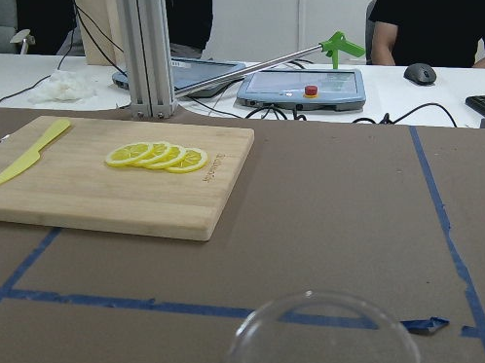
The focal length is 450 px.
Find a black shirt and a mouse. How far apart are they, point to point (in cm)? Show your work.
Black shirt: at (441, 13), depth ≈ 159.2 cm
Mouse: at (420, 74), depth ≈ 119.6 cm
Gap in the image plane ≈ 35.3 cm
Depth gap = 159.2 - 119.6 = 39.6 cm
Straight-line distance = √(gap in the image plane² + depth gap²) = √(35.3² + 39.6²) = 53.0 cm
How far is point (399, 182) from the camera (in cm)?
54.5
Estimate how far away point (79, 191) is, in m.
0.49
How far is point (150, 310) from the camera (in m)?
0.36
